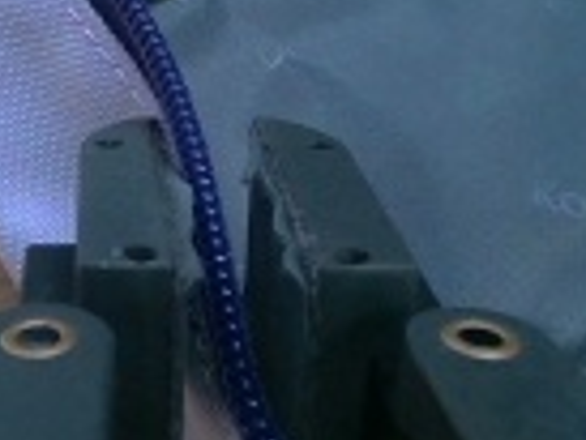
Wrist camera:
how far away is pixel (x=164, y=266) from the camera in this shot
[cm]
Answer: About 8.2 centimeters.
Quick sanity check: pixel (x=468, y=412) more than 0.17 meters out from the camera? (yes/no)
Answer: No
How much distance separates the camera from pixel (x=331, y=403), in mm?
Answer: 87 millimeters from the camera.
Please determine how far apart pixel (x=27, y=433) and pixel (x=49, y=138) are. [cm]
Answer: About 6.4 centimeters.
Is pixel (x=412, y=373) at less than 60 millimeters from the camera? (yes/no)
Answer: No
